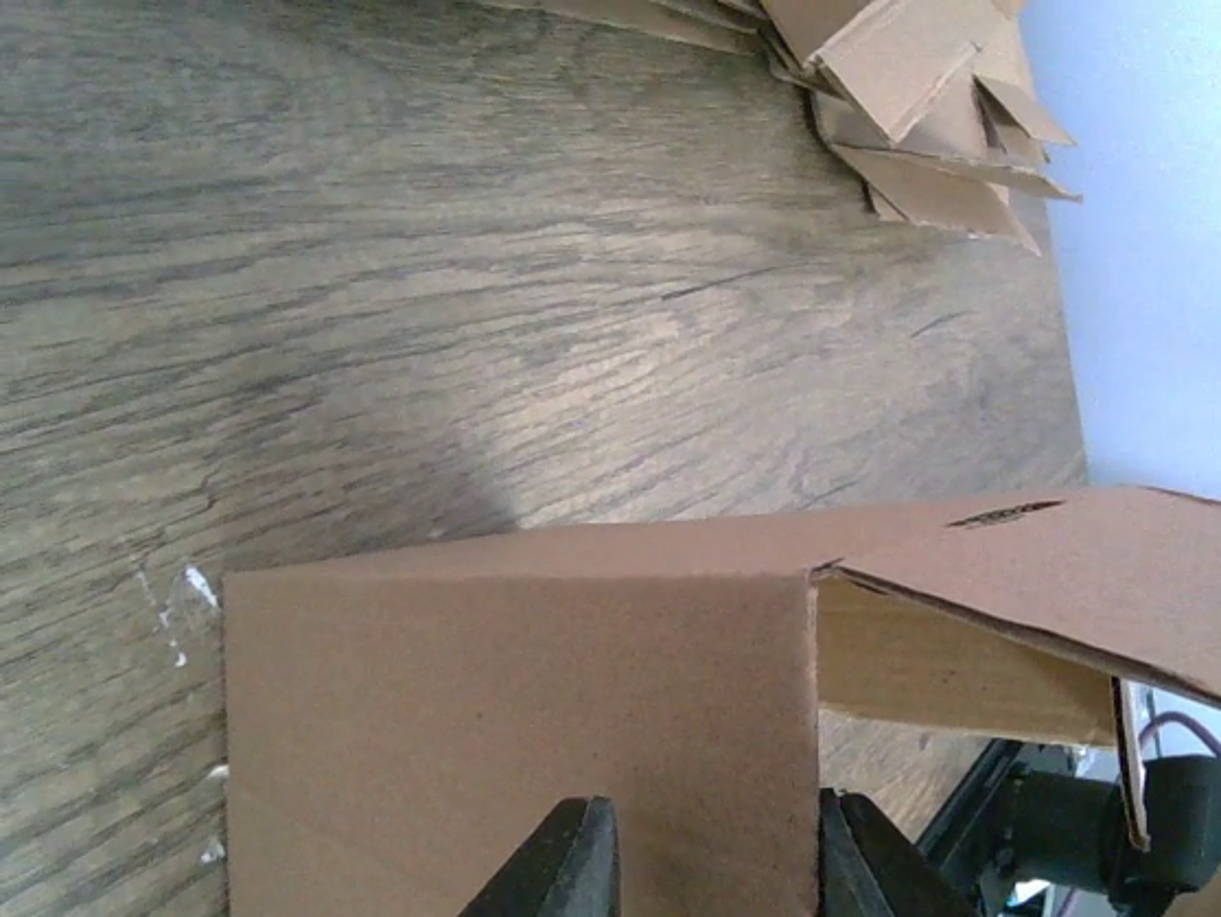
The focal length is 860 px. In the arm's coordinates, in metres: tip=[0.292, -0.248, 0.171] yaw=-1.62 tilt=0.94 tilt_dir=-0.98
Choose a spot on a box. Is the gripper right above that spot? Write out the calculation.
Box: pixel (425, 694)
Spot straight below the gripper: (714, 845)
Gap right in the image ≈ -0.002 m
Gap up in the image ≈ 0.012 m
Image right, in the arm's axes = (cos(yaw), sin(yaw)) = (cos(-1.62), sin(-1.62)) = (-0.049, -0.999)
Image up, in the arm's axes = (-sin(yaw), cos(yaw)) = (0.999, -0.049)
Move = gap right · image right + gap up · image up = -0.002 · (-0.049, -0.999) + 0.012 · (0.999, -0.049) = (0.012, 0.001) m
Goal = tip + move = (0.292, -0.248) + (0.012, 0.001) = (0.304, -0.247) m
Length of the move = √(0.012² + 0.001²) = 0.012 m
Lined up (within 0.02 m)? 0.012 < 0.02, so yes
